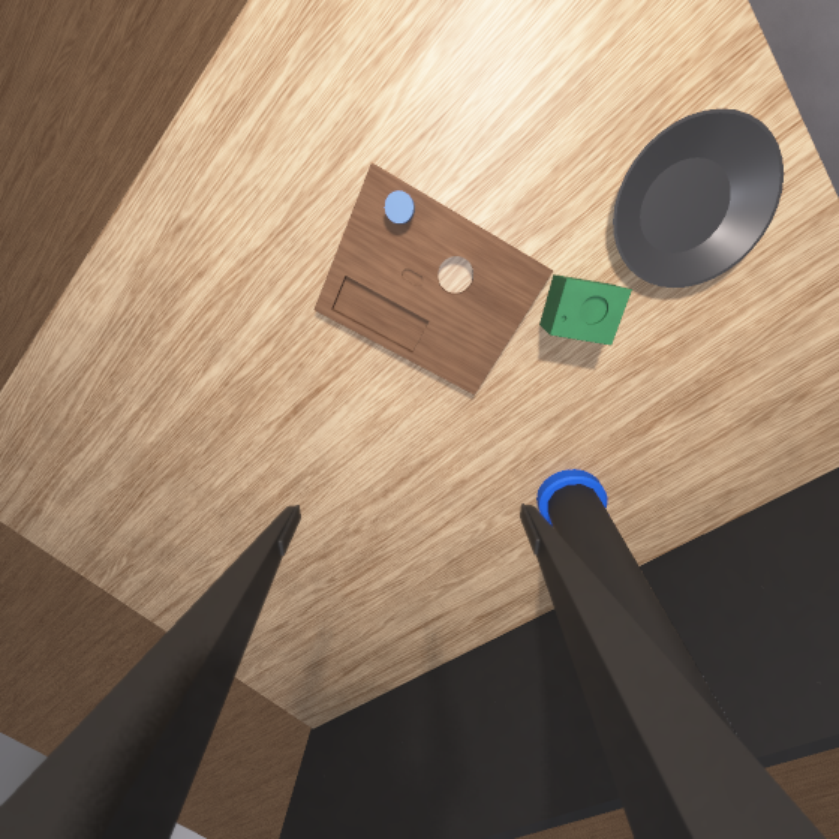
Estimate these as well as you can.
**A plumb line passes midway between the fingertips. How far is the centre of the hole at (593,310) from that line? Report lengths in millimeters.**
158 millimeters

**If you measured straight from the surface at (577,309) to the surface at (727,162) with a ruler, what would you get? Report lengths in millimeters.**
192 millimeters

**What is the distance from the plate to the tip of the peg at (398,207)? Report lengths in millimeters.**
19 millimeters

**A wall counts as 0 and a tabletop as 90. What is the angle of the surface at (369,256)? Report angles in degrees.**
90°

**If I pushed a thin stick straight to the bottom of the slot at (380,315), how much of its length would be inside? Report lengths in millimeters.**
9 millimeters

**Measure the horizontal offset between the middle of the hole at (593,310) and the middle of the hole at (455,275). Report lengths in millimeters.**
141 millimeters

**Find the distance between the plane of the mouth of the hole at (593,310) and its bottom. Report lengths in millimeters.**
5 millimeters

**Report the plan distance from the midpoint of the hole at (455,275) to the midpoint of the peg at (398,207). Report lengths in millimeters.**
87 millimeters

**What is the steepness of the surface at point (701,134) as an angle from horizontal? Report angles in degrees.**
35°

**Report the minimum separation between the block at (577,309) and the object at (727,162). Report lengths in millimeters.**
17 millimeters

